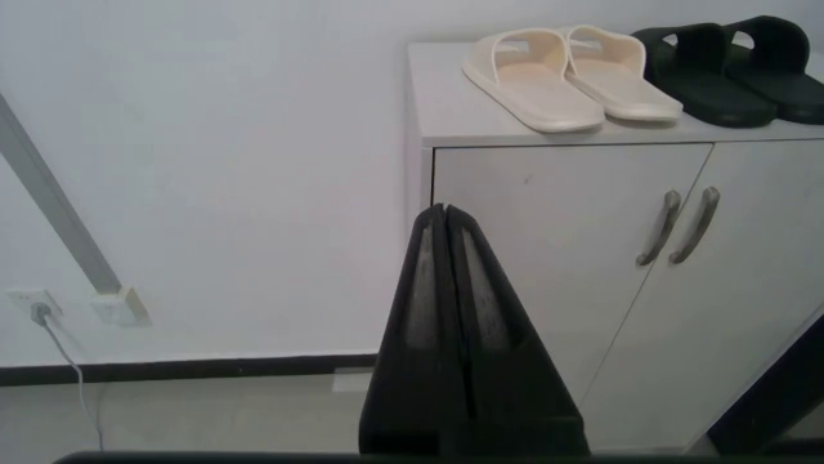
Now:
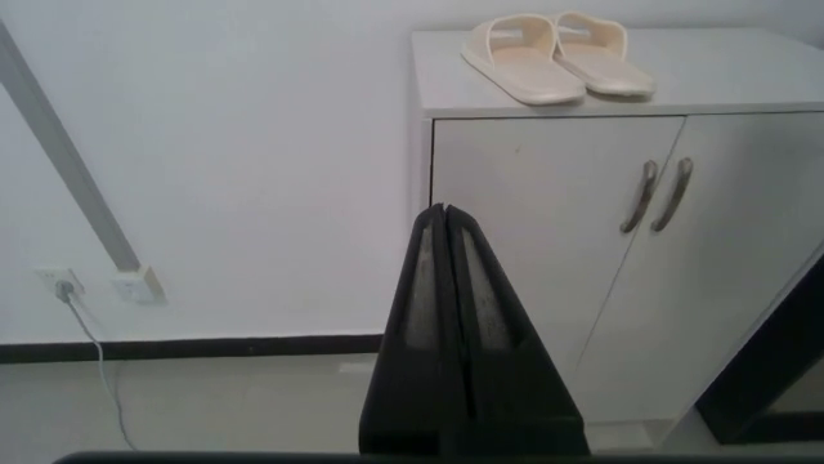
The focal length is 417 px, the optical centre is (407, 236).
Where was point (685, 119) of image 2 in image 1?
[713, 146]
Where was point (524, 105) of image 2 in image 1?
[536, 132]
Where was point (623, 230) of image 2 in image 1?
[640, 262]
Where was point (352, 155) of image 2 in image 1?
[345, 172]
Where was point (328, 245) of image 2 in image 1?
[321, 265]
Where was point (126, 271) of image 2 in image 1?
[106, 293]
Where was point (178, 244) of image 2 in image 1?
[161, 264]
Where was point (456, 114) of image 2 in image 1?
[459, 142]
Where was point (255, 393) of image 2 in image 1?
[244, 417]
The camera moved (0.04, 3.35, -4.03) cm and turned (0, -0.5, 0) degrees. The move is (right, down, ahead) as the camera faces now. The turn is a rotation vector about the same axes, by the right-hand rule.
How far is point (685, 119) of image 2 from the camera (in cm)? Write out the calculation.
Same point in image 1: (713, 146)
Lens distortion: small
Without the rotation = (713, 146) rotated by (0, 0.5, 0) degrees = (719, 145)
Shift in x = 719 - 685 = 34 px
Pixels from centre = 719 - 407 = 312 px
Depth = (focal length * move right - pixels from centre * move ahead) / shift = (417 * 0.04 - 312 * (-4.03)) / 34 = (16.68 - (-1257.36)) / 34 = 1274.04 / 34 = 37.5 cm
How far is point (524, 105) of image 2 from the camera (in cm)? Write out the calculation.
Same point in image 1: (536, 132)
Lens distortion: small
Without the rotation = (536, 132) rotated by (0, 0.5, 0) degrees = (540, 132)
Shift in y = 132 - 105 = 27 px
Pixels from centre = 132 - 236 = -104 px
Depth = (focal length * move down - pixels from centre * move ahead) / shift = (417 * 3.35 - (-104) * (-4.03)) / 27 = (1396.95 - 419.12) / 27 = 977.83 / 27 = 36.2 cm
